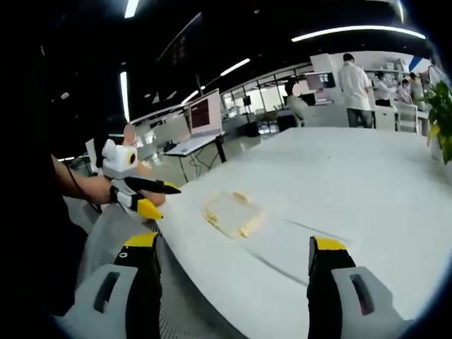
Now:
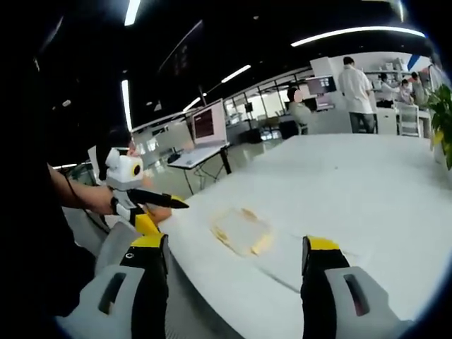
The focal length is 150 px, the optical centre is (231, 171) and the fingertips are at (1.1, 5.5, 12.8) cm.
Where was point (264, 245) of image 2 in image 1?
[252, 226]
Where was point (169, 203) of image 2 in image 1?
[162, 189]
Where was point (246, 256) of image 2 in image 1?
[235, 237]
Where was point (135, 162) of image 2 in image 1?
[130, 151]
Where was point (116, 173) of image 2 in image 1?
[113, 163]
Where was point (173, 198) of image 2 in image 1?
[166, 184]
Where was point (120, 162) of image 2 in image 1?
[116, 152]
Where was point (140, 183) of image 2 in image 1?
[134, 171]
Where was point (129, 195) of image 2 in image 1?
[127, 183]
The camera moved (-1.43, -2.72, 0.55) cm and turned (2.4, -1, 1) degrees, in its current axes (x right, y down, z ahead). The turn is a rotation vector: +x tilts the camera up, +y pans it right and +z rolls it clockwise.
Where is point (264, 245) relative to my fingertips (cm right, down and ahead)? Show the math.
Same point in image 1: (252, 226)
Lens distortion: too large to triangulate
Depth ≈ 29.8 cm
Right of the camera ≈ 7.2 cm
Down from the camera ≈ 16.2 cm
From the fingertips = (right, down, depth) − fingertips = (7.2, 16.2, 29.8) − (1.1, 5.5, 12.8) = (6.1, 10.7, 17.0) cm
Between the fingers? no
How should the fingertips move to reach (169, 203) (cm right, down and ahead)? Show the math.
Same point in image 1: (162, 189)
Lens distortion: too large to triangulate
Depth ≈ 30.9 cm
Right of the camera ≈ -13.8 cm
Down from the camera ≈ 7.1 cm
From the fingertips = (right, down, depth) − fingertips = (-13.8, 7.1, 30.9) − (1.1, 5.5, 12.8) = (-14.9, 1.6, 18.1) cm
Between the fingers? no
